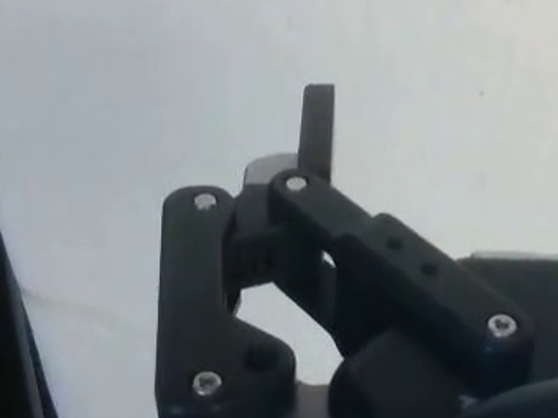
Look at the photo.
Depth of the surface at [101, 198] minus depth of the surface at [367, 28]? Tell me briefly.
By about 9.9cm.
Quick one: depth of the surface at [478, 211]? Tell me briefly.
Depth: 62.8cm.
Of the surface at [102, 101] and the surface at [152, 292], which one is farther from the camera? Tell me briefly.
The surface at [152, 292] is more distant.
Tell me how far into the scene the surface at [295, 150] sits, measured from the camera. Tell me briefly.
The depth is 59.8cm.
Is it more than 90cm from the camera to the surface at [227, 180]?
No.
